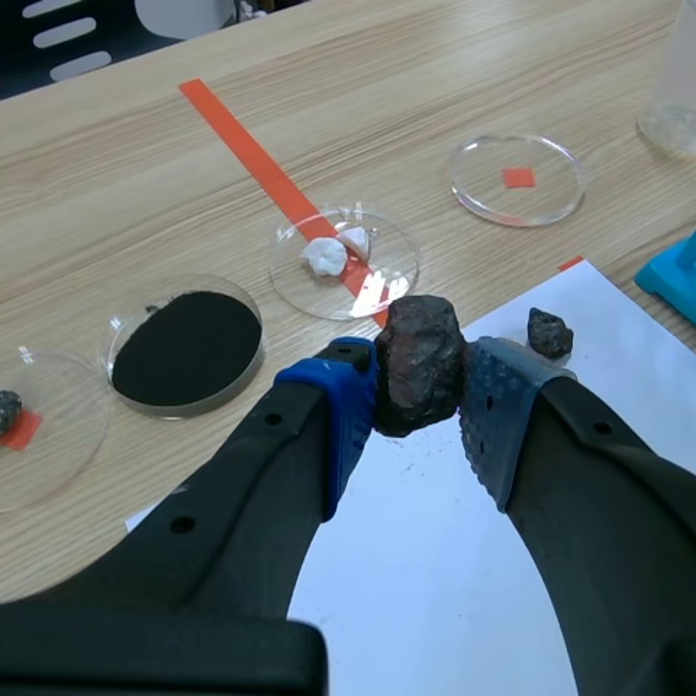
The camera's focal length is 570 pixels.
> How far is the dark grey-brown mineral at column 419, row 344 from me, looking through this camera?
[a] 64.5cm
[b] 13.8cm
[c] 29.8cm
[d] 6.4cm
b
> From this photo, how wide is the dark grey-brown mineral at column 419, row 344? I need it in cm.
2.0cm
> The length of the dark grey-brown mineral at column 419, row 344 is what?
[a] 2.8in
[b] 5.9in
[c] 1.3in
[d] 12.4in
c
